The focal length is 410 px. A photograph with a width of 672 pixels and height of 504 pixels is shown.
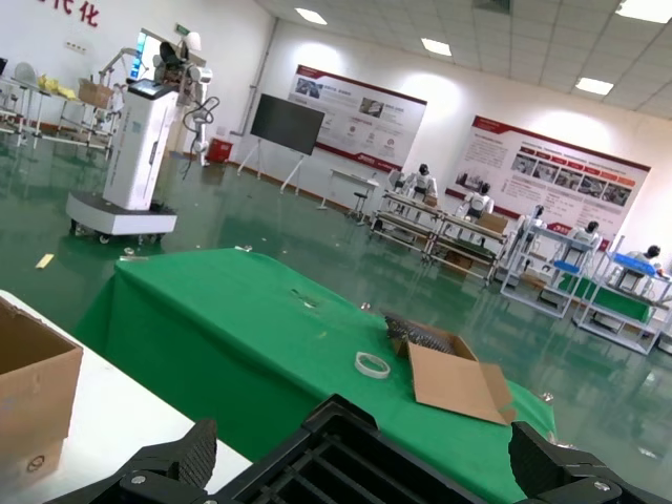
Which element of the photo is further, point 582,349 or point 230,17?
point 230,17

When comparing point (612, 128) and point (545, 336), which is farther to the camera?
point (612, 128)

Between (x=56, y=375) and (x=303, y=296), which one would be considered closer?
(x=56, y=375)

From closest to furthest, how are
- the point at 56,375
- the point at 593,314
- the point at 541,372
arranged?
1. the point at 56,375
2. the point at 541,372
3. the point at 593,314

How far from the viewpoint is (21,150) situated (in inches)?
180.35

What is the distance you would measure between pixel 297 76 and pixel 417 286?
199.52 inches

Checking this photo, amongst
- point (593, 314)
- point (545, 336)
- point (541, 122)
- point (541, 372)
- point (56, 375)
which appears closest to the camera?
point (56, 375)

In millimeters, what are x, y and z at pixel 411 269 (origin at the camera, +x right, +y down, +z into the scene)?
(986, 198, 5585)

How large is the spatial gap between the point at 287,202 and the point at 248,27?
361.6 cm

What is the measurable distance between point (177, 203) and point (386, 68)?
471.1 centimetres

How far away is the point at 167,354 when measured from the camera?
100.1cm

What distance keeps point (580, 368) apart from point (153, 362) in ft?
14.255

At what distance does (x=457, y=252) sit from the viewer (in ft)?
21.103

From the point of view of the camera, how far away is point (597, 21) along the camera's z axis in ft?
14.993

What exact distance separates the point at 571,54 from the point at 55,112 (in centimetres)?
707.6

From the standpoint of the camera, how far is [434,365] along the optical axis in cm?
106.7

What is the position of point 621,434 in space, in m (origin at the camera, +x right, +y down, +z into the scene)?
(2.067, 1.312, 2.971)

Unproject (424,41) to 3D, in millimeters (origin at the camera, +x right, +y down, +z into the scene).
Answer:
(1420, -3503, 6712)

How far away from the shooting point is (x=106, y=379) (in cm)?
64.3

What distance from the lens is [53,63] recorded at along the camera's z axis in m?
5.558

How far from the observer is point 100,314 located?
42.78 inches

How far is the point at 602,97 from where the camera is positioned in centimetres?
638.0

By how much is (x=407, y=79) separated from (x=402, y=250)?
3.160 meters
